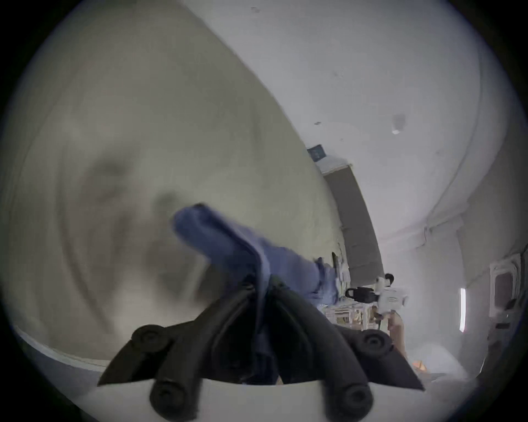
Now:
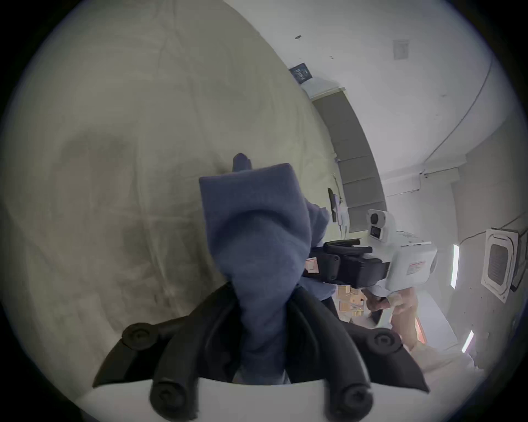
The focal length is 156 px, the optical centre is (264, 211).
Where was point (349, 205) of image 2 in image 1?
[350, 265]
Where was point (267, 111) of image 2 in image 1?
[296, 206]
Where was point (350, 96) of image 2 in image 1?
[355, 170]
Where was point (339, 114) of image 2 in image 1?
[345, 188]
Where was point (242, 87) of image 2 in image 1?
[286, 195]
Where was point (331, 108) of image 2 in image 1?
[339, 183]
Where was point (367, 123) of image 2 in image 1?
[372, 191]
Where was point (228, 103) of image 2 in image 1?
[282, 208]
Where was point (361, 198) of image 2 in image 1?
[360, 259]
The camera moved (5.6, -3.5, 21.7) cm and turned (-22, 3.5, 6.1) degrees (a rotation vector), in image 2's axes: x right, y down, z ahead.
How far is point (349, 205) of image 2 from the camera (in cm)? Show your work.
Match in image 1: (350, 265)
Lens distortion: too large to triangulate
Depth by eye ≈ 91.1 cm
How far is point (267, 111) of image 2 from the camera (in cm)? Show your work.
Match in image 1: (296, 206)
Lens distortion: too large to triangulate
Depth by eye ≈ 23.6 cm
